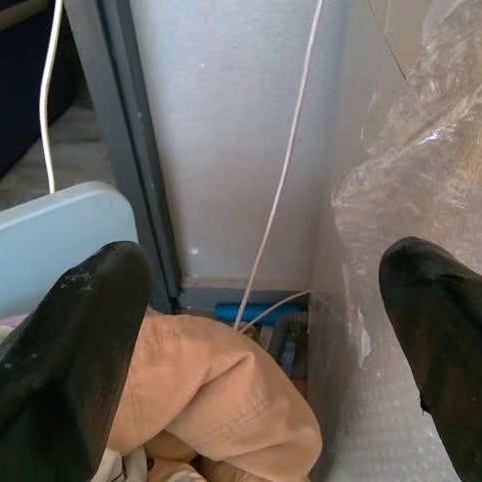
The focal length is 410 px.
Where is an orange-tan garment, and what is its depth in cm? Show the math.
Position in the image: (202, 382)
Opposite edges: (211, 459), (239, 336)
Size in pixels = √((239 - 211)² + (459 - 336)²) = 126 px
Real size ≈ 7.6 cm
Depth = focal length × real size / size in pixels = 410 × 7.6 / 126 = 24.7 cm
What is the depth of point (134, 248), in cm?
9.9
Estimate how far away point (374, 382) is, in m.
0.259
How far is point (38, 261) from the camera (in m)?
0.369
